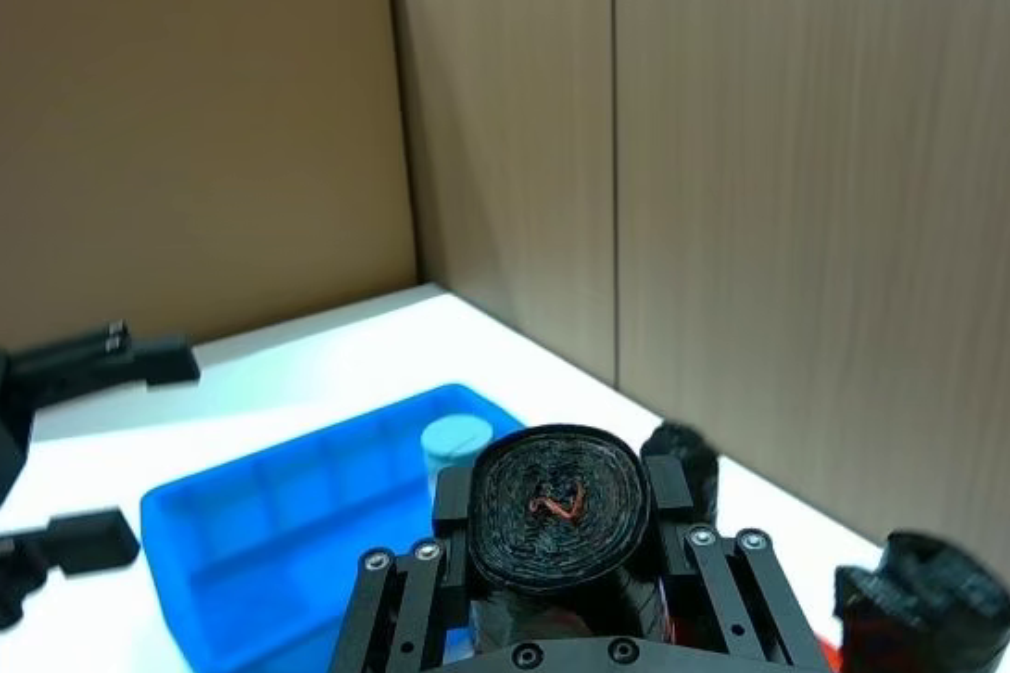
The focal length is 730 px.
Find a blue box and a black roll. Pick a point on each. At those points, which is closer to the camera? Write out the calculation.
Blue box: pixel (256, 538), depth ≈ 51.2 cm
Black roll: pixel (560, 492), depth ≈ 14.4 cm
Comparison: 14.4 < 51.2
Closer to the camera: black roll
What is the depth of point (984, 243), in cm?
39.8
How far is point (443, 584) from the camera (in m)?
0.135
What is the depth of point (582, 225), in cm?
69.7
